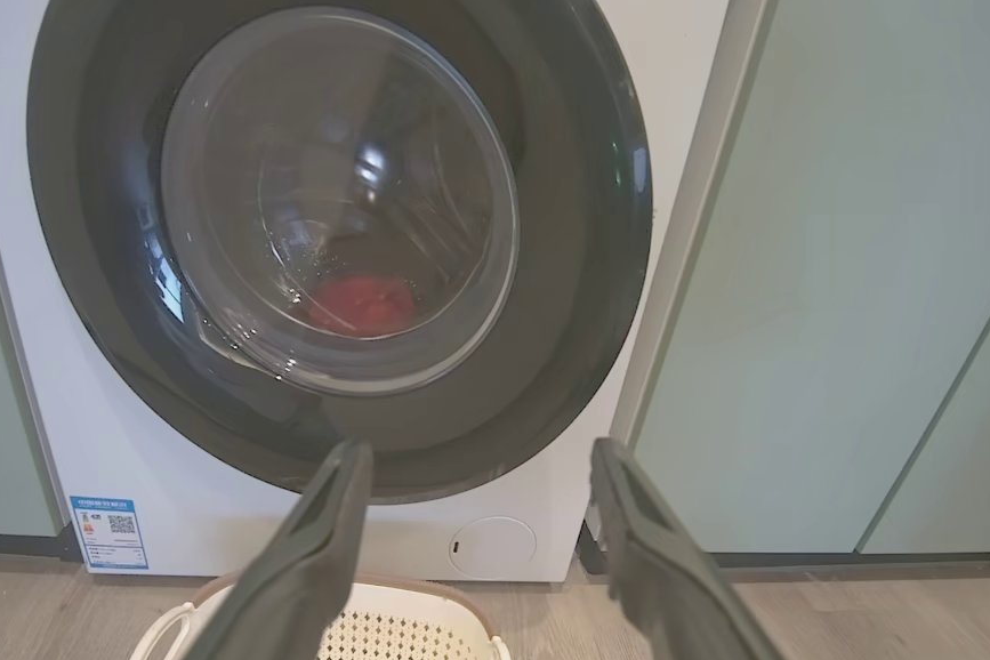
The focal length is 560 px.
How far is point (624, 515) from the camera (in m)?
0.086
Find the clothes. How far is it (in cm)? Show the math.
Pixel: (361, 303)
Endpoints: (314, 310), (414, 301)
Size in pixels = √((414 − 314)² + (310 − 301)²) = 100 px
Actual size ≈ 10.1 cm
Depth = focal length × actual size ÷ size in pixels = 560 × 10.1 ÷ 100 = 56.6 cm
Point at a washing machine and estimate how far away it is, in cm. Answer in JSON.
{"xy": [170, 509], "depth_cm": 63.6}
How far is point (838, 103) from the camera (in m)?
0.506
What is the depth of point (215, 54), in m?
0.436
